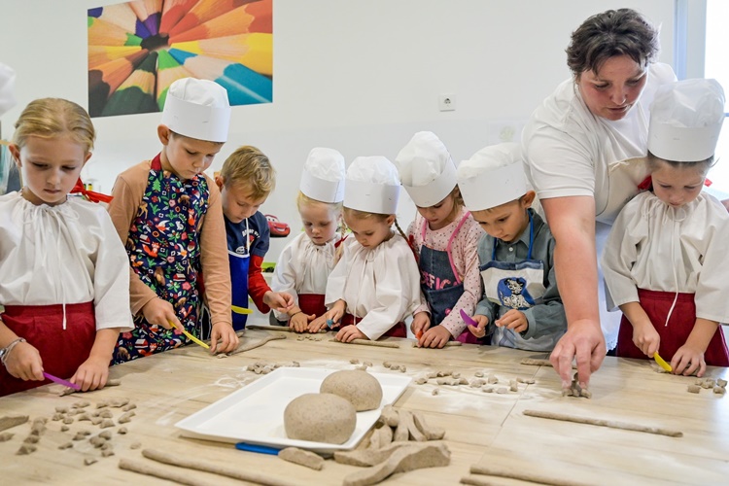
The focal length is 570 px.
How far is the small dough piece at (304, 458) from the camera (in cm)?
82.3
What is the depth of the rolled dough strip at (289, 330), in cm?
188.6
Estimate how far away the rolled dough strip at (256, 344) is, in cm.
161.7
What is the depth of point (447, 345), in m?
1.636
